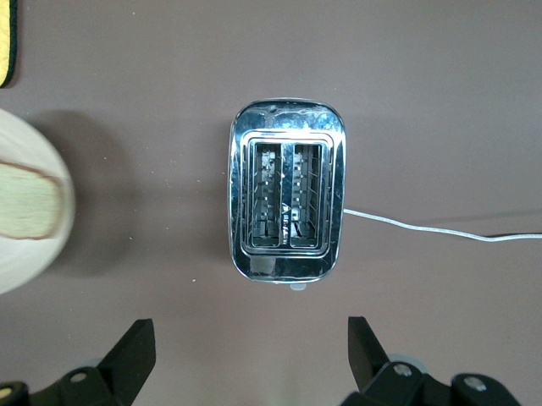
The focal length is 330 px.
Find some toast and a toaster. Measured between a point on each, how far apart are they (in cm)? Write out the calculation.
Toast: pixel (26, 211), depth ≈ 59.4 cm
Toaster: pixel (286, 203), depth ≈ 43.8 cm
Gap across the image ≈ 46.9 cm
Depth gap = 59.4 − 43.8 = 15.6 cm
Total distance = √(gap across the image² + depth gap²) = √(46.9² + 15.6²) = 49.4 cm
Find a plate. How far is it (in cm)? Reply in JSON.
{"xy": [21, 262], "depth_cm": 59.8}
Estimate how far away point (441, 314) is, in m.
0.662
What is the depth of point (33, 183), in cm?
58.5
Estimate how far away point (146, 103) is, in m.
0.583
